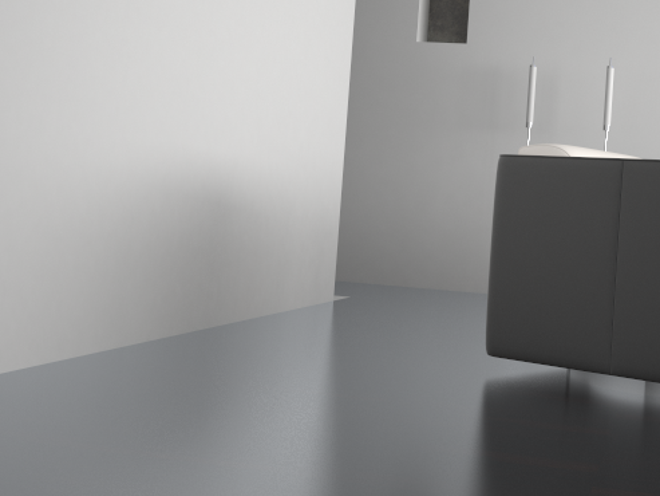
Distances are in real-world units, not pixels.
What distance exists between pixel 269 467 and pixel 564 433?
0.80m

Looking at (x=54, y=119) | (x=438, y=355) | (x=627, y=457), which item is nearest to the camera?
(x=627, y=457)

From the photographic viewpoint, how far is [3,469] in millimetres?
2034

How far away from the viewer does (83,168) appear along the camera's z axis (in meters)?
3.31

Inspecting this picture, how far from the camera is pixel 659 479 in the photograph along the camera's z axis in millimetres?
2235

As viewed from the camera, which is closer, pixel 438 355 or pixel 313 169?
pixel 438 355

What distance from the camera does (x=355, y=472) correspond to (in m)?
2.15

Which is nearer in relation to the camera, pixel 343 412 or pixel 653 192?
pixel 343 412

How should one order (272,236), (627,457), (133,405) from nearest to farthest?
(627,457) → (133,405) → (272,236)

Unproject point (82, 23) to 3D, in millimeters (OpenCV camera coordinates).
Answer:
(-671, -611, 3223)

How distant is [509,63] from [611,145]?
0.78 metres

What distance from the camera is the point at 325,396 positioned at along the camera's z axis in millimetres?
2964

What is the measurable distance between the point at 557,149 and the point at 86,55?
54.7 inches

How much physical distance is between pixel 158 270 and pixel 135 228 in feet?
0.75

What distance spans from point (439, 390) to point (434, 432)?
0.59m

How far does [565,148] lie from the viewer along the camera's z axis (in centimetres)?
350

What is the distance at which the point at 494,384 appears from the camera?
3341 millimetres

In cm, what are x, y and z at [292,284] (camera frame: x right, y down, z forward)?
(-16, 16, 516)

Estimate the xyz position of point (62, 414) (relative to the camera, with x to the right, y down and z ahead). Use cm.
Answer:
(-55, 34, 253)

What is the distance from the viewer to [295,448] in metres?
2.33

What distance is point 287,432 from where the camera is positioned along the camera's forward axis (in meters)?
2.48

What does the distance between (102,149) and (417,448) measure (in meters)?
1.47

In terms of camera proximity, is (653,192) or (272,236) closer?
(653,192)
